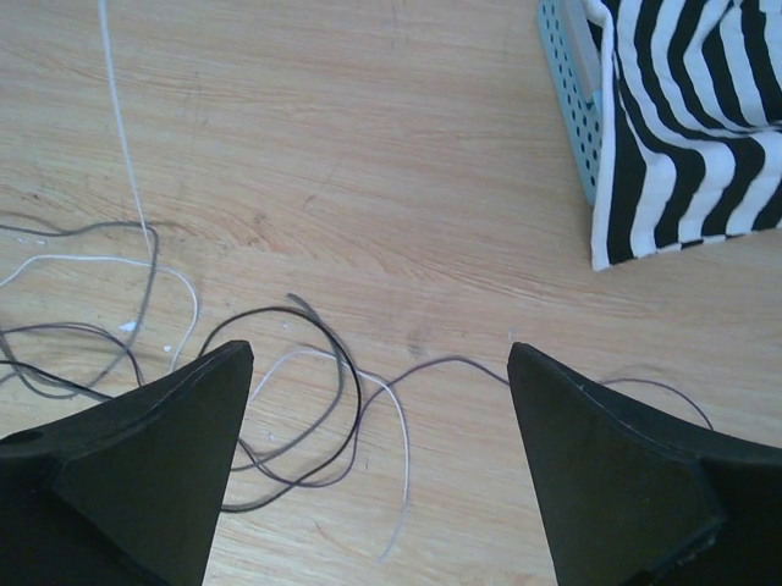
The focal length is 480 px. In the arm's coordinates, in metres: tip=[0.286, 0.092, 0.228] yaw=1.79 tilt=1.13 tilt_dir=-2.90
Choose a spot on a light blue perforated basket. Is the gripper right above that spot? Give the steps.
Light blue perforated basket: at (571, 51)
Where the gripper would land: (400, 394)
Gap right in the picture ~ 0.133 m
Gap up in the picture ~ 0.253 m
Picture right, in the arm's axes = (cos(yaw), sin(yaw)) = (cos(1.79), sin(1.79)) = (-0.217, 0.976)
Picture up, in the arm's axes = (-sin(yaw), cos(yaw)) = (-0.976, -0.217)
Move = gap right * picture right + gap up * picture up = 0.133 * (-0.217, 0.976) + 0.253 * (-0.976, -0.217) = (-0.276, 0.075) m
New position = tip + move = (0.286, 0.092) + (-0.276, 0.075) = (0.010, 0.167) m
Distance to move = sqrt((-0.276)**2 + 0.075**2) = 0.286 m
Lined up (within 0.02 m)? 0.286 >= 0.02, so no
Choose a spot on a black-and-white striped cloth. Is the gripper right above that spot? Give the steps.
Black-and-white striped cloth: at (690, 158)
Where the gripper would land: (400, 394)
Gap right in the picture ~ 0.191 m
Gap up in the picture ~ 0.145 m
Picture right, in the arm's axes = (cos(yaw), sin(yaw)) = (cos(1.79), sin(1.79)) = (-0.217, 0.976)
Picture up, in the arm's axes = (-sin(yaw), cos(yaw)) = (-0.976, -0.217)
Move = gap right * picture right + gap up * picture up = 0.191 * (-0.217, 0.976) + 0.145 * (-0.976, -0.217) = (-0.183, 0.155) m
New position = tip + move = (0.286, 0.092) + (-0.183, 0.155) = (0.103, 0.247) m
Distance to move = sqrt((-0.183)**2 + 0.155**2) = 0.240 m
Lined up (within 0.02 m)? 0.240 >= 0.02, so no
